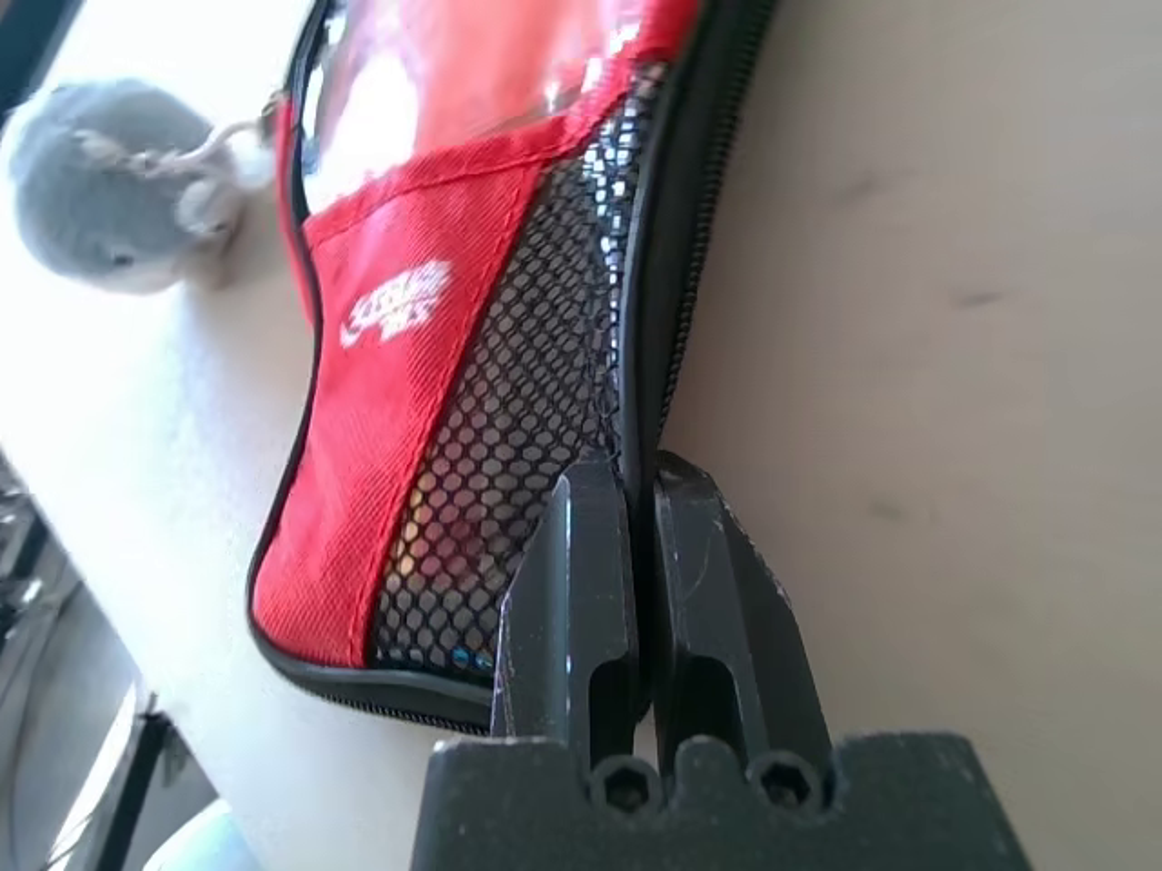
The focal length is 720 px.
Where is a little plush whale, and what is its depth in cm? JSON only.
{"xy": [113, 184], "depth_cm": 22.6}
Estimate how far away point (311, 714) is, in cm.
17.7
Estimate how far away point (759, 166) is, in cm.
15.4
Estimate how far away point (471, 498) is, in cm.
12.9
